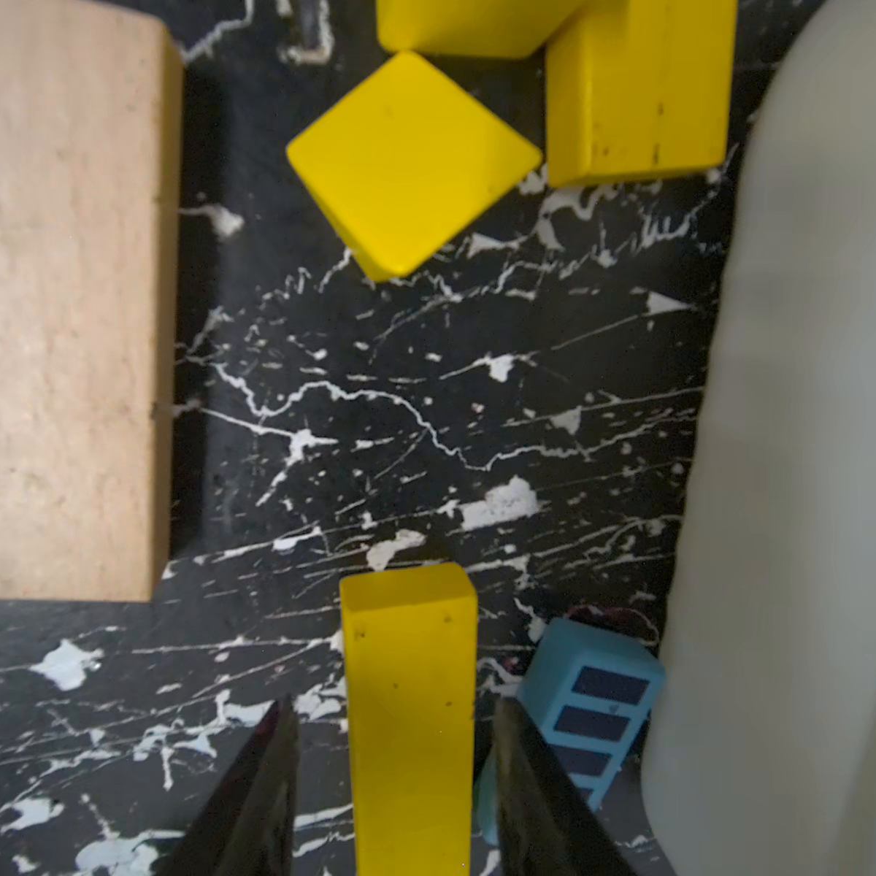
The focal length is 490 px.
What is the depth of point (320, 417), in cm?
10.5
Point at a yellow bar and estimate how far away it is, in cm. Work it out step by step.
Position in the image: (639, 59)
Edge pixels: (547, 93), (729, 93)
Apparent size = 729 - 547 = 182 px
True size ≈ 3.2 cm
Depth = focal length · true size / apparent size = 490 · 3.2 / 182 = 8.6 cm
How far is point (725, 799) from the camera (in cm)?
11.4
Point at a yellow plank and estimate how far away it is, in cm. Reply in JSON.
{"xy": [406, 612], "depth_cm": 10.5}
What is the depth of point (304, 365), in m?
0.101
